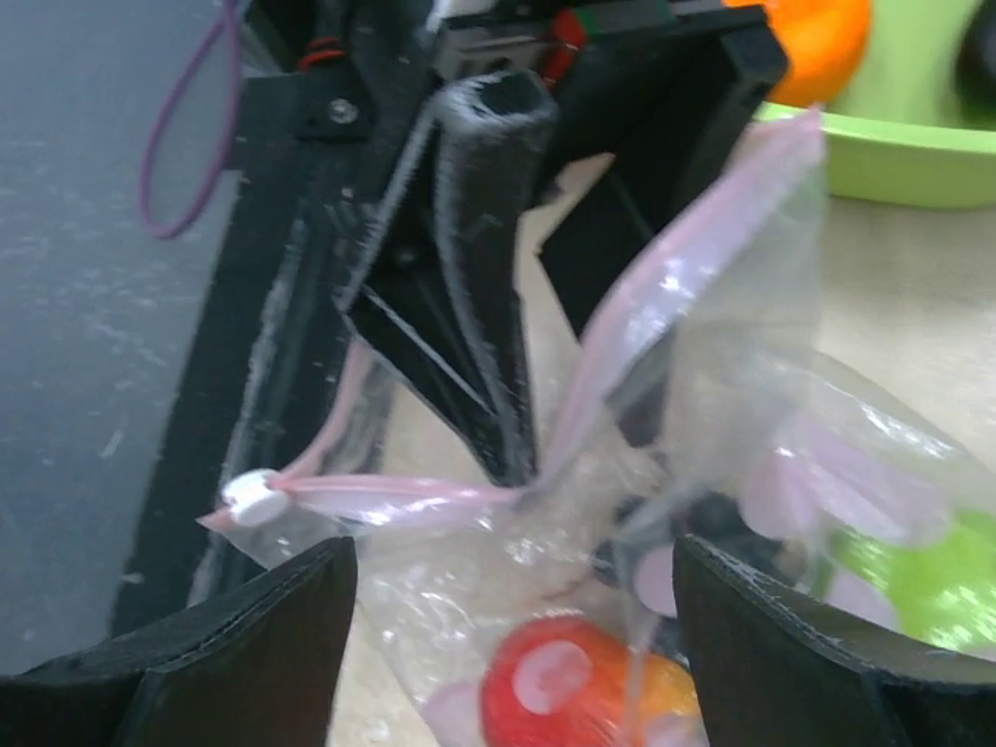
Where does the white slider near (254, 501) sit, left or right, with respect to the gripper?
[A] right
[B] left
B
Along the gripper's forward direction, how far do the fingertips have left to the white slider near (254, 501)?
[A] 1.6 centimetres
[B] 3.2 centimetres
B
